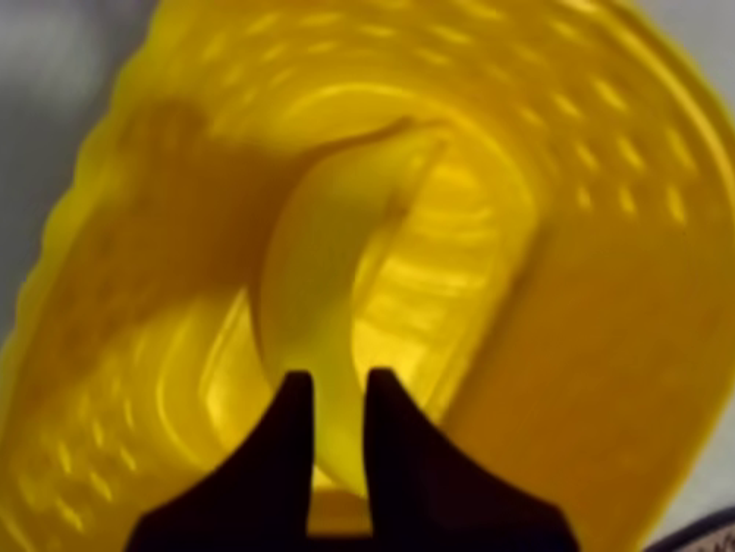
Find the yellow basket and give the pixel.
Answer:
(660,323)

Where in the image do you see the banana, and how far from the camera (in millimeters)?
(330, 279), 218 millimeters

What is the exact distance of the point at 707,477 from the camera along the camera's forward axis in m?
0.286

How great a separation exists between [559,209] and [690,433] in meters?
0.105

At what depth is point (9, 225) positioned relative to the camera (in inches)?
8.16

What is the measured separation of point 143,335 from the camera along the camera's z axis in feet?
0.639

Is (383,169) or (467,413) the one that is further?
(467,413)

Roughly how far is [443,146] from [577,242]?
0.066m

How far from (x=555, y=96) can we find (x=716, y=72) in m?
0.142

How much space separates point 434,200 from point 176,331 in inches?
4.42

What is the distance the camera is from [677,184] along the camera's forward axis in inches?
6.97

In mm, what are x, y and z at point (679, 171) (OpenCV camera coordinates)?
(110, -37, 175)

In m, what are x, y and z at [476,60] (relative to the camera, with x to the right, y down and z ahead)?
(0.040, -0.077, 0.192)

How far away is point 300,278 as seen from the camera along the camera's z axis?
21.7cm

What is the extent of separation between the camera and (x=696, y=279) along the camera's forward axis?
17.2 centimetres

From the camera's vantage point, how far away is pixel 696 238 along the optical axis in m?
0.173

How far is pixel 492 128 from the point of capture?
0.213 metres

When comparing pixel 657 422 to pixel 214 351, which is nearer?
pixel 657 422

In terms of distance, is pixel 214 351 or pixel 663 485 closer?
pixel 663 485
